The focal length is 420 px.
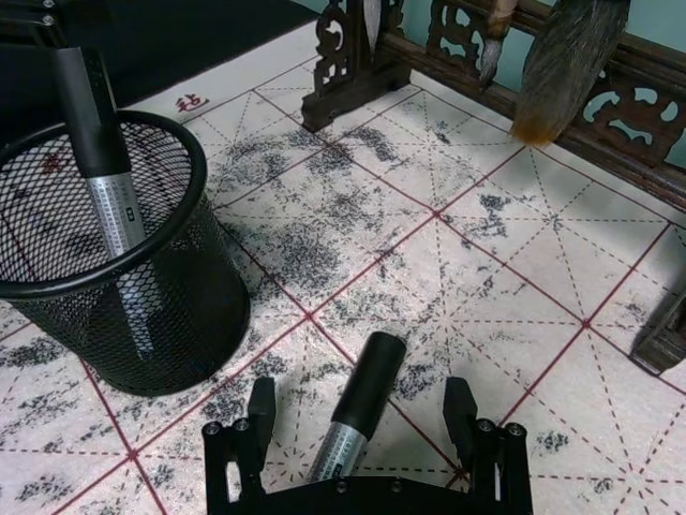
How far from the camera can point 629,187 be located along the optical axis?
272mm

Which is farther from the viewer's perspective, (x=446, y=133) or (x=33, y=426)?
(x=446, y=133)

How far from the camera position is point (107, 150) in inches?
6.07

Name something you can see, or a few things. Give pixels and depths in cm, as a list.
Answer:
- mat (429,306): 22.5 cm

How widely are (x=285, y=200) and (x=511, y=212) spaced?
14.4 cm

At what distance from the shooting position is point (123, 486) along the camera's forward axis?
6.99 inches

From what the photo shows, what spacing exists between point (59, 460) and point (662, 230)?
340 mm

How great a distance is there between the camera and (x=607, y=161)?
0.21 m

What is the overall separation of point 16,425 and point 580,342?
0.27 m

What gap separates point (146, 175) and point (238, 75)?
0.21 meters

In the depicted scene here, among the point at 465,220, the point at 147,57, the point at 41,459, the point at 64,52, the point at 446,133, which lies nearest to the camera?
the point at 64,52

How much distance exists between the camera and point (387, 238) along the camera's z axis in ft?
0.83

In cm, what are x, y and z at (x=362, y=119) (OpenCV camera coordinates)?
(1.7, -10.6, 32.5)

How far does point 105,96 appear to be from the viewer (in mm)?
152

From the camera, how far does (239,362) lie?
210mm

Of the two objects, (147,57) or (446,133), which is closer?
(446,133)

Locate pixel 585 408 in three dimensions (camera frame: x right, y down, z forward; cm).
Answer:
(11.2, 6.9, 19.1)

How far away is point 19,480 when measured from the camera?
18.0 centimetres
